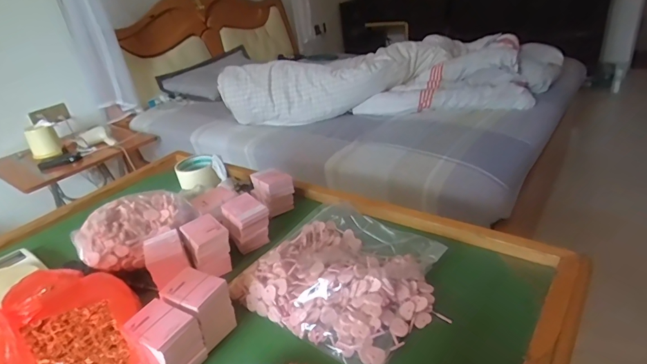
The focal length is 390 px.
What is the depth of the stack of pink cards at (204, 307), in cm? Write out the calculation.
Endpoints: (178, 273), (231, 331)
True span ~ 9.5 cm
Apparent span = sqrt((231 - 178)**2 + (331 - 273)**2) = 79 px
Distance = focal length * true span / apparent span = 390 * 9.5 / 79 = 46.9 cm
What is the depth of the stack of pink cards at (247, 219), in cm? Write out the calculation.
Endpoints: (234, 197), (261, 247)
True span ~ 8.9 cm
Apparent span = sqrt((261 - 234)**2 + (247 - 197)**2) = 57 px
Distance = focal length * true span / apparent span = 390 * 8.9 / 57 = 60.9 cm
